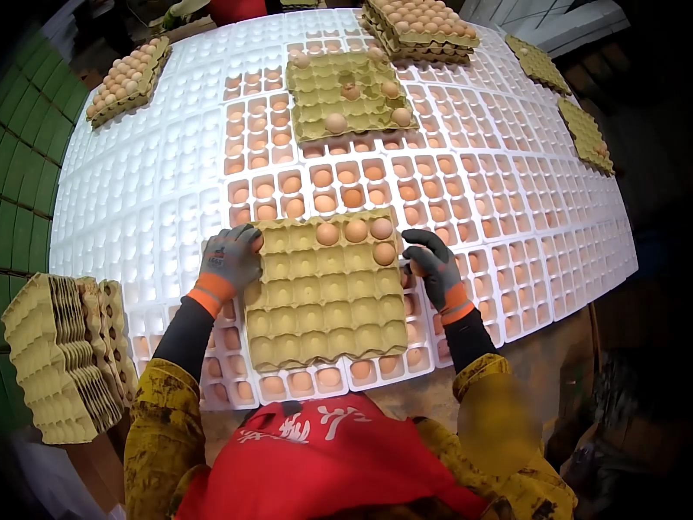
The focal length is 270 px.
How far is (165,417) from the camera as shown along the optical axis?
0.741 feet

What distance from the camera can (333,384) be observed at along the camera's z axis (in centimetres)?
51.3

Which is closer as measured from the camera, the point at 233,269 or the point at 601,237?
the point at 233,269

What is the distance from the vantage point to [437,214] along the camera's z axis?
579 mm

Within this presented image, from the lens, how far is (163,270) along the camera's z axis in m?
0.496

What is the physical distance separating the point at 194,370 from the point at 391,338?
0.360 m

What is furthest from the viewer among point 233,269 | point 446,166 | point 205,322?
point 446,166

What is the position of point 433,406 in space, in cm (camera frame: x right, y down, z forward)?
(49.2, 84.5, 131.9)

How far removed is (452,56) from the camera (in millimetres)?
644

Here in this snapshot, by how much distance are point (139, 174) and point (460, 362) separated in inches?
33.29

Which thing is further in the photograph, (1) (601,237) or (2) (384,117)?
(1) (601,237)

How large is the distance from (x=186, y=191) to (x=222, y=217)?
0.424 ft

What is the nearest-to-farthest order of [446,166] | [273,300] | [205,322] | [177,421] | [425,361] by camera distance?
[177,421], [205,322], [273,300], [425,361], [446,166]

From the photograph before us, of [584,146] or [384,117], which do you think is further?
[584,146]

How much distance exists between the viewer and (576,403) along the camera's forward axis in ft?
4.469

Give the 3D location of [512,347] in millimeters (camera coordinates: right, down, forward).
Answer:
(1197, 635, 1586)

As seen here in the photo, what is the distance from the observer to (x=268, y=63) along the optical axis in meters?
0.610

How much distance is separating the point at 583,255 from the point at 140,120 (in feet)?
4.860

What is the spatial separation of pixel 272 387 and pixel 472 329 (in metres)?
0.407

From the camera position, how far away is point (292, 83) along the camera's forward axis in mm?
549

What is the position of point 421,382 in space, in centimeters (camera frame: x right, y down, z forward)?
(41.8, 69.7, 135.9)

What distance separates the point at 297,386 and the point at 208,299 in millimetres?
273

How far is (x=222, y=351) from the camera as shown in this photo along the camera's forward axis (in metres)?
0.487
